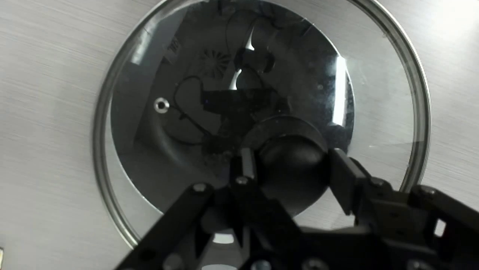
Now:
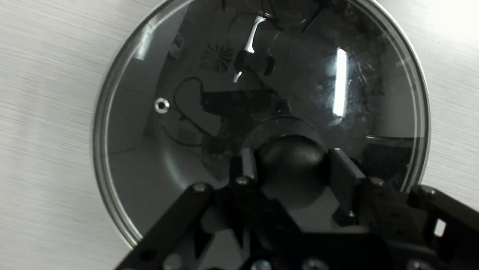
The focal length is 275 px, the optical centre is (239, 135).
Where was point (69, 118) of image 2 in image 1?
[79, 98]
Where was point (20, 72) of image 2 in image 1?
[38, 58]
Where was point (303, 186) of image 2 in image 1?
moved
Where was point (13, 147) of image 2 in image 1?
[33, 121]
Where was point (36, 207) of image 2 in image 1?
[53, 171]
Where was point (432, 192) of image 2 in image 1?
on the gripper
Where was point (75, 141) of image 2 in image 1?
[84, 117]
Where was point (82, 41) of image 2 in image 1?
[88, 33]
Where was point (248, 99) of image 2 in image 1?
moved
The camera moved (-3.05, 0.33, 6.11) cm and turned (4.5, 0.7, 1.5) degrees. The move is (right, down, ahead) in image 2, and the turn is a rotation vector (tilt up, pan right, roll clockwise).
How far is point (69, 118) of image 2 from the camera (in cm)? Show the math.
In image 1: (79, 98)
Lens distortion: small
Without the rotation = (79, 98) rotated by (-4.5, -0.7, -1.5) degrees = (75, 124)
Shift in x = 75 - 69 = 6 px, too small to triangulate
Depth by eye: about 30.2 cm
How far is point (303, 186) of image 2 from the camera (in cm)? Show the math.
In image 1: it moved, so can't triangulate
Depth by eye: about 15.7 cm
